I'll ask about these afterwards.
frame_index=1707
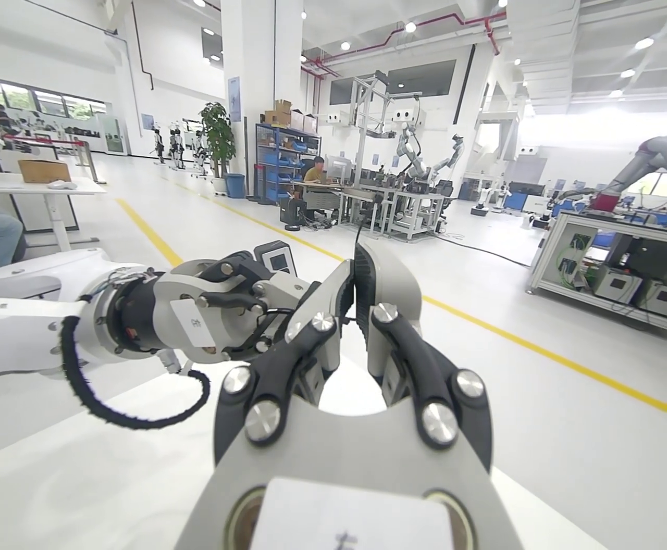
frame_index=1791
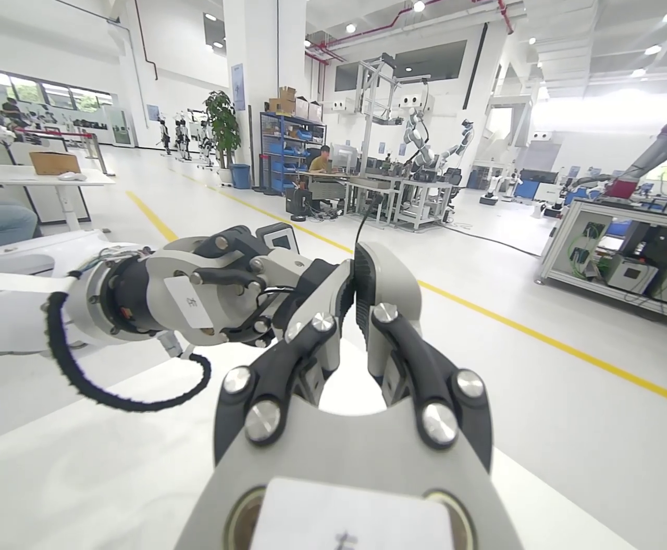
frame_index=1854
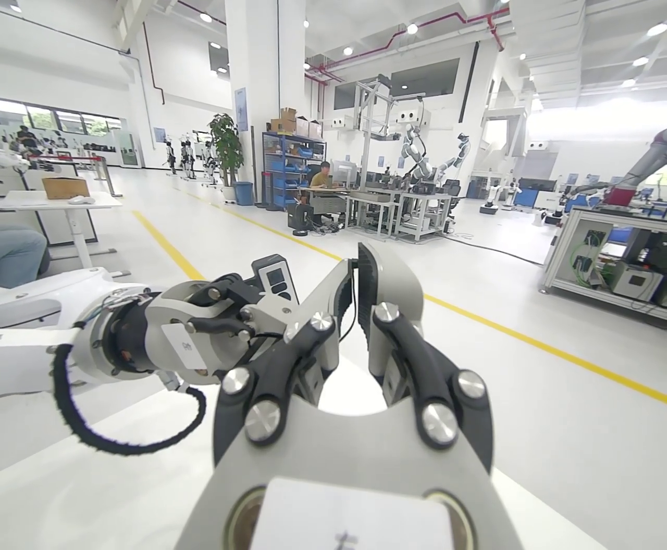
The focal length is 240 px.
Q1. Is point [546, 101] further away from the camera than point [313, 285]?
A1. yes

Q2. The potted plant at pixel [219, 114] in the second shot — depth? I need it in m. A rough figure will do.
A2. 4.7

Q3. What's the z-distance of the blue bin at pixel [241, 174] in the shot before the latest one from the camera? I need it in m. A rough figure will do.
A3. 5.0

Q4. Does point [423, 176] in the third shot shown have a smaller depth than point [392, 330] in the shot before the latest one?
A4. no

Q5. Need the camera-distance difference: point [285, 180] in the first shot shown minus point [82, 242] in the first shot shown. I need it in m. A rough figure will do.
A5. 2.5

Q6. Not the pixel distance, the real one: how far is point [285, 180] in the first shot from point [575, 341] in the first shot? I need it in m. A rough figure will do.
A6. 4.9

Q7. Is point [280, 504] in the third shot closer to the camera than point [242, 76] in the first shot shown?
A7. yes

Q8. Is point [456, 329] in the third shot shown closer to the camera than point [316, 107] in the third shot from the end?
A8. yes

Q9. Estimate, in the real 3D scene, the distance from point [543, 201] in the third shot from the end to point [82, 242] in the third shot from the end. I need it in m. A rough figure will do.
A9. 8.4

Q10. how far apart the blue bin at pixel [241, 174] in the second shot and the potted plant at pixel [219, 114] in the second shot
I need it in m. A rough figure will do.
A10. 1.2

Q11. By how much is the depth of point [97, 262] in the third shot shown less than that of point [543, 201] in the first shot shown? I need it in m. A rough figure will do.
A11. 3.6

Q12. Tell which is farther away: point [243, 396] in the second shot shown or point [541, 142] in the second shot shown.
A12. point [541, 142] in the second shot shown

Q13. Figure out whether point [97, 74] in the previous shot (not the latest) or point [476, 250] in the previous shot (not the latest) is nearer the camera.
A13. point [476, 250] in the previous shot (not the latest)

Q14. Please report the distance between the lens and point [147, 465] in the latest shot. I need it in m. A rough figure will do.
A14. 0.3

